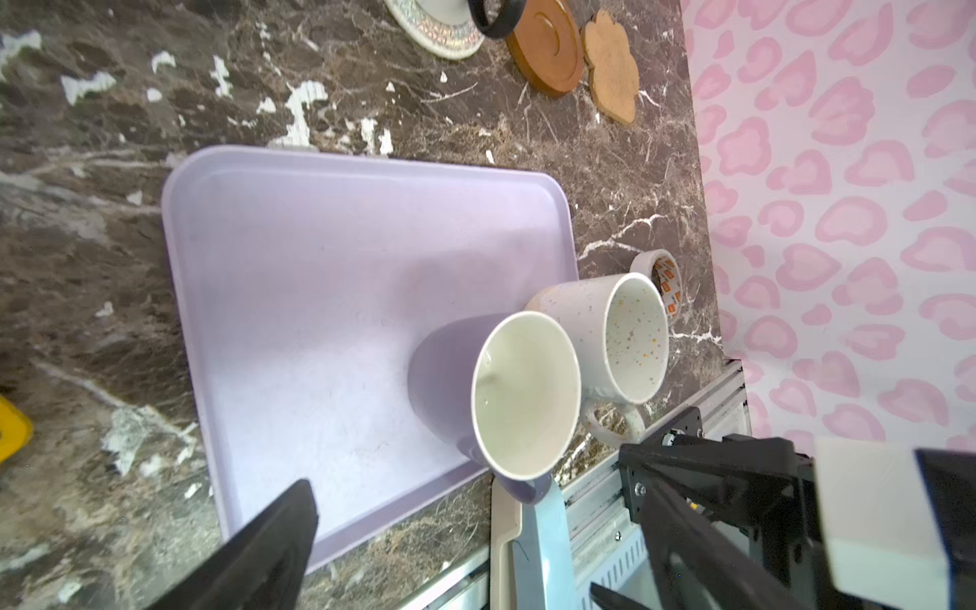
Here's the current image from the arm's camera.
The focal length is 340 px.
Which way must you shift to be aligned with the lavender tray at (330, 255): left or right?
left
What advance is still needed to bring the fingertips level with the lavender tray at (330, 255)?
14.7 centimetres
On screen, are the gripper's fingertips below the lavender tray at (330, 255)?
yes
